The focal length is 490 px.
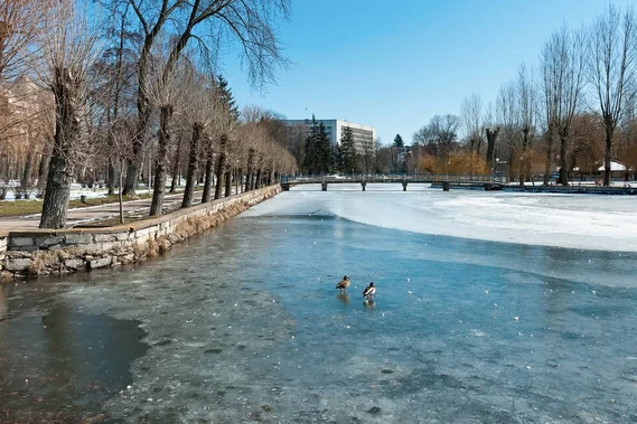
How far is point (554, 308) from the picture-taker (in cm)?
729

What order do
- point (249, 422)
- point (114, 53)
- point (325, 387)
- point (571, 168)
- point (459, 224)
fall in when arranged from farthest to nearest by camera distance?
point (571, 168) > point (114, 53) > point (459, 224) > point (325, 387) > point (249, 422)

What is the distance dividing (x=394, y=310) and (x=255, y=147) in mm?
29843

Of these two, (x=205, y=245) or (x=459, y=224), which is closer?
(x=205, y=245)

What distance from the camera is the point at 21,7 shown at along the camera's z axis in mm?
11355

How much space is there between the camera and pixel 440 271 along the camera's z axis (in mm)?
10113

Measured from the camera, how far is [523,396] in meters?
4.28

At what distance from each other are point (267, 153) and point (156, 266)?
31.2 metres

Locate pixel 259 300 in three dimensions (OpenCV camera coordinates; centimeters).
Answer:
(-94, 141, 779)

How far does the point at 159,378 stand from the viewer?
4.70 metres

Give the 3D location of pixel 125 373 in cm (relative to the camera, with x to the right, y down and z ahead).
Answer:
(-190, 159, 483)

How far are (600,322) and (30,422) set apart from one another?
259 inches

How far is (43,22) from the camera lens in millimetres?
11506

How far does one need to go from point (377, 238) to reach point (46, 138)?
11.8 metres

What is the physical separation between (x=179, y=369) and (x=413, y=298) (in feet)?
13.7

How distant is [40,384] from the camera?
14.9ft

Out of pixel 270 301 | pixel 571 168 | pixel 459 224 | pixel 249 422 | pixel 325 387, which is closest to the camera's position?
pixel 249 422

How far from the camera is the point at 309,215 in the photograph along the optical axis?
2551 cm

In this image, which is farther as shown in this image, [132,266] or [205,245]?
[205,245]

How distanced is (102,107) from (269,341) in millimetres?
12215

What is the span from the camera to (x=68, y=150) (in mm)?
10829

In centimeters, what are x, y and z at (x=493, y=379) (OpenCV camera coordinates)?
(166, 159, 465)

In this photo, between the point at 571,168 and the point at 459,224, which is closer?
the point at 459,224
